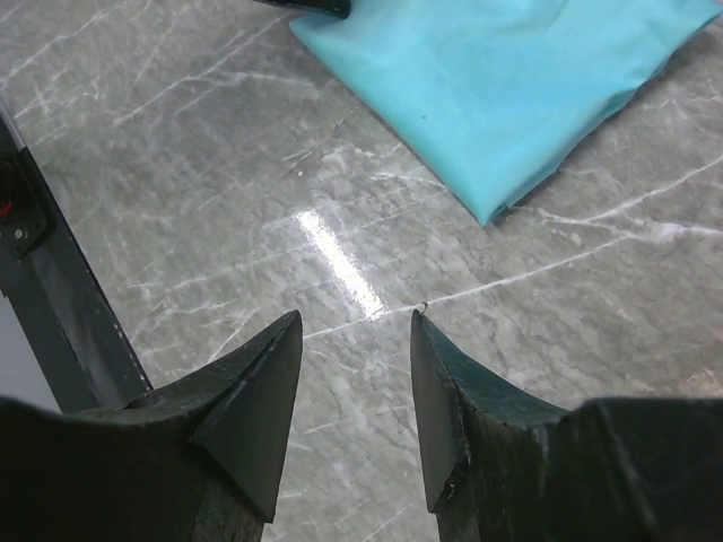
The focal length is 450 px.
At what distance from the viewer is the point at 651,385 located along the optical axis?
28.9 cm

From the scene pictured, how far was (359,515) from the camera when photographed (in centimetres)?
35.6

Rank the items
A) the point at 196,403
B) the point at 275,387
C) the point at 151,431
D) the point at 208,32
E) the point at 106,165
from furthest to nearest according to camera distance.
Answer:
the point at 106,165
the point at 208,32
the point at 275,387
the point at 196,403
the point at 151,431

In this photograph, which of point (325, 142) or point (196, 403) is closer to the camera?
point (196, 403)

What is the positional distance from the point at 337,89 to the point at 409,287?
0.183 m

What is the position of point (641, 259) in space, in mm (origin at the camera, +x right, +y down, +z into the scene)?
(181, -6, 295)

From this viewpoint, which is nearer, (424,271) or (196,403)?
(196,403)

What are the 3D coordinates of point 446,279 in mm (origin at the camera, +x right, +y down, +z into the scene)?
(59, 8, 341)

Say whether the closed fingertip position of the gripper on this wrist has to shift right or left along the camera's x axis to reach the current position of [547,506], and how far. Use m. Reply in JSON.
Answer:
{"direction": "right", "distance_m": 0.022}

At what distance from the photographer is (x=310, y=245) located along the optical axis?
0.385 metres

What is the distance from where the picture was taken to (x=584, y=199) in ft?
1.015

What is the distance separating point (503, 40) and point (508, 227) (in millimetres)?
130

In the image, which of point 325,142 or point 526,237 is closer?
point 526,237

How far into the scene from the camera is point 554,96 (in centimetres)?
29.3

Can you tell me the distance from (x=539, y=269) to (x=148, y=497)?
30.3 centimetres

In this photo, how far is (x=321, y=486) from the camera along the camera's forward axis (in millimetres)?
369

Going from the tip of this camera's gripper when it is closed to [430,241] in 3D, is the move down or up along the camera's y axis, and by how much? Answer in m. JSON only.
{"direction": "up", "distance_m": 0.040}

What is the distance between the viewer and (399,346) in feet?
1.154

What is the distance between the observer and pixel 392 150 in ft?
1.189

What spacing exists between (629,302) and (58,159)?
59.7 cm

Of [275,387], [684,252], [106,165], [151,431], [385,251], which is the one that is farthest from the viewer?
[106,165]

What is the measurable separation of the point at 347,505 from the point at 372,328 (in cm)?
14.7

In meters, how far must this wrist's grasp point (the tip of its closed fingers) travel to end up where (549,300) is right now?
0.212

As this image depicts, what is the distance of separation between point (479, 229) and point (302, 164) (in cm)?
16.6

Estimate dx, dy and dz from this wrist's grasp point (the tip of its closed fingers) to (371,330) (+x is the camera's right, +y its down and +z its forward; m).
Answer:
(0.006, 0.032, 0.212)

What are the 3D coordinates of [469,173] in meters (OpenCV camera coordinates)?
(0.068, -0.066, 0.306)

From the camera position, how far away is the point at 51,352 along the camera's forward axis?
0.490 m
